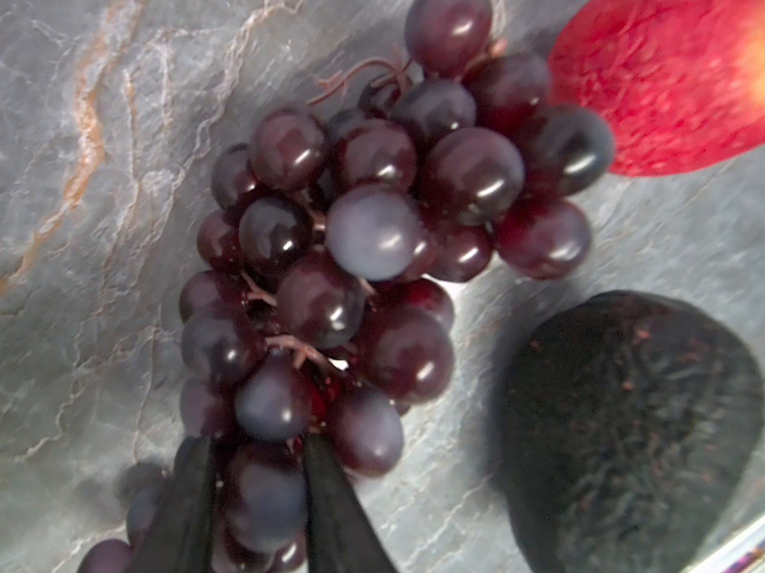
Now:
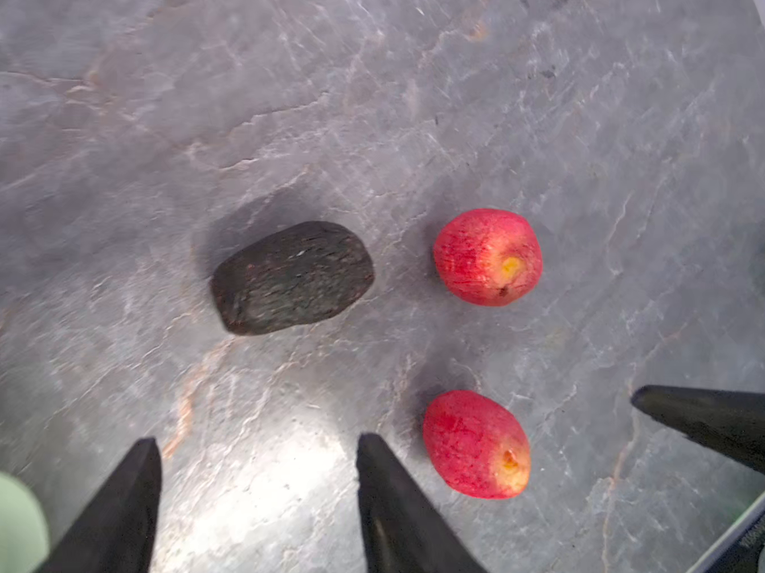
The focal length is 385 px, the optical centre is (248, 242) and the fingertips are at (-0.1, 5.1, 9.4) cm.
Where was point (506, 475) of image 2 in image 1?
out of view
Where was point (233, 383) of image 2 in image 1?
[165, 61]
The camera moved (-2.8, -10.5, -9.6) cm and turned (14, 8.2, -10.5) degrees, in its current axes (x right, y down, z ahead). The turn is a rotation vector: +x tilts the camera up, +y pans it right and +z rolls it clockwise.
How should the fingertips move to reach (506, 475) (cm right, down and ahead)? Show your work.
In image 1: out of view, so can't triangulate
Estimated depth ≈ 20.1 cm
Right of the camera ≈ 13.5 cm
Down from the camera ≈ 11.4 cm
Offset = (right, down, depth) − fingertips = (13.5, 11.4, 20.1) − (-0.1, 5.1, 9.4) = (13.6, 6.3, 10.7) cm
Between the fingers? no
